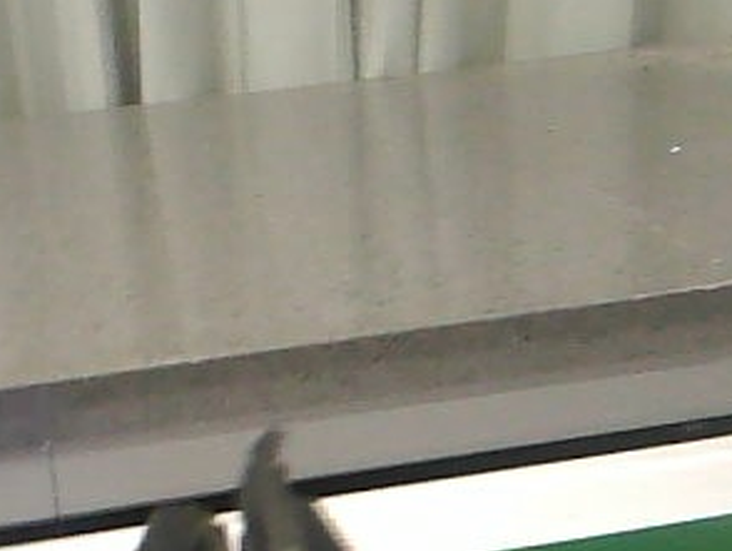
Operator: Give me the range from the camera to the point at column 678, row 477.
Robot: 26.6 inches
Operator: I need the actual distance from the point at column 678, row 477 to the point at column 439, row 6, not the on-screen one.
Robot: 27.4 inches
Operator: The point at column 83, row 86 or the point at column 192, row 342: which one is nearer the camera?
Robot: The point at column 192, row 342
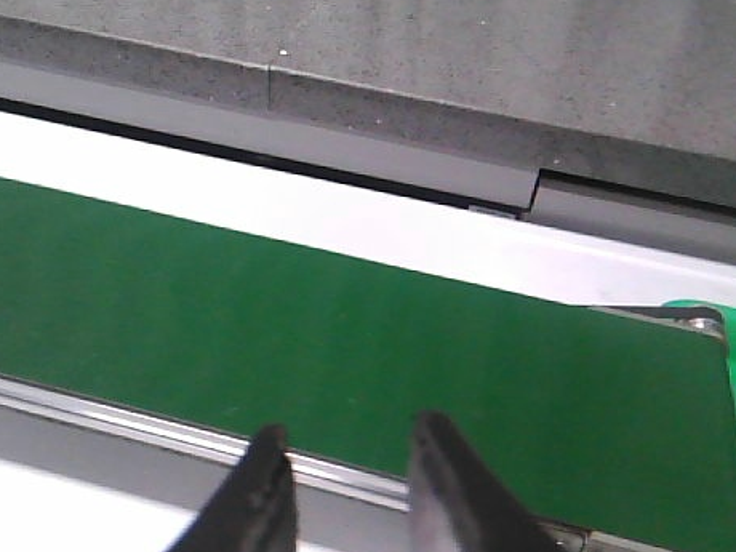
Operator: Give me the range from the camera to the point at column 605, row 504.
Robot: 14.3 inches
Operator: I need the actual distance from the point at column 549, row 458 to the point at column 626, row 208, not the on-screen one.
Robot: 11.9 inches
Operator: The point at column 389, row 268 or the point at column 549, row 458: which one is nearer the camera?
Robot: The point at column 549, row 458
